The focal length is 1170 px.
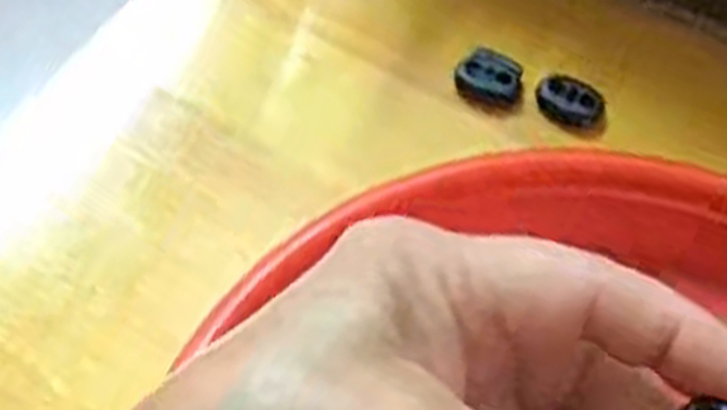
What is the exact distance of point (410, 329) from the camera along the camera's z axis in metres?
0.220

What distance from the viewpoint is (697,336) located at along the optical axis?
0.227m

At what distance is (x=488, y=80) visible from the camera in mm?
378

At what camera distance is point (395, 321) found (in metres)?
0.219

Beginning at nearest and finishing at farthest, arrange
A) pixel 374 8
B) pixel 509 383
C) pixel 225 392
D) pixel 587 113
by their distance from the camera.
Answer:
pixel 225 392 < pixel 509 383 < pixel 587 113 < pixel 374 8

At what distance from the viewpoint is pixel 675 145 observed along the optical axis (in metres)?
0.389

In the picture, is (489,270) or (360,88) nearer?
(489,270)

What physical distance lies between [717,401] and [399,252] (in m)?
0.068

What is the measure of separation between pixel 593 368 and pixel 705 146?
0.540 ft

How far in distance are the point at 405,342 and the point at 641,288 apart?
4.7cm

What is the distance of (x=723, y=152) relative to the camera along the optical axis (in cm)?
38.6

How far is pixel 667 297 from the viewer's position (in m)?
0.227

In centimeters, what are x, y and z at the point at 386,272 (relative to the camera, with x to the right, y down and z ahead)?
(0.4, 1.3, 22.3)

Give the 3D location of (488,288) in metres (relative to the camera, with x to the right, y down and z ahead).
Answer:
(0.024, 0.016, 0.226)

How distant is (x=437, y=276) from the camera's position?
22.5 centimetres

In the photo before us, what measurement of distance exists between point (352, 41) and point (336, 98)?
0.073ft

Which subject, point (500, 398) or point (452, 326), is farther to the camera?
point (500, 398)

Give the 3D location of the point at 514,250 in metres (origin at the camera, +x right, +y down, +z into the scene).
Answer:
(0.029, 0.009, 0.230)

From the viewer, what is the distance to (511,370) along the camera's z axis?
0.801ft

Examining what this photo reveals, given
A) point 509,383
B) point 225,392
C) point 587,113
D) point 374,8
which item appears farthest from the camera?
point 374,8
